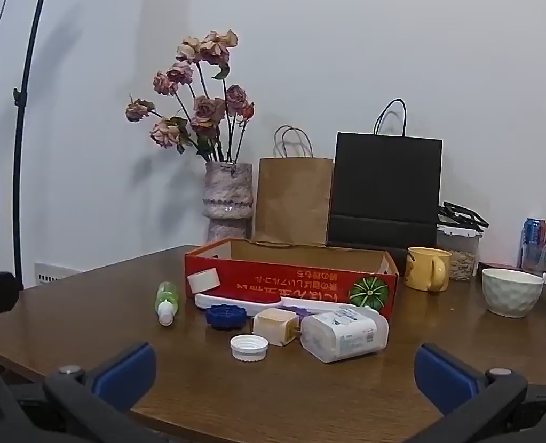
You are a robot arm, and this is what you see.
What is the distance between the surface at x=124, y=123 and the surface at x=509, y=302, measured point to point in m? Round it. 1.2
camera-to-surface at x=108, y=258 minus camera-to-surface at x=509, y=302 in m? Round it. 0.7
which of the surface at x=287, y=413 and the surface at x=108, y=251 does the camera see from farther away surface at x=108, y=251
how far away is the surface at x=287, y=413 from the surface at x=29, y=144
Answer in m. Round it. 1.6
